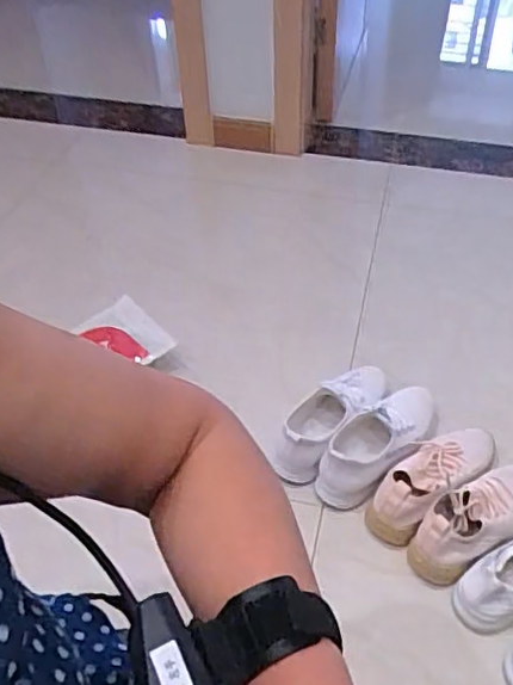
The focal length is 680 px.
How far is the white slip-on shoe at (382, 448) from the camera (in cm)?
101.4
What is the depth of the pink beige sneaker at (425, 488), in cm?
98.3
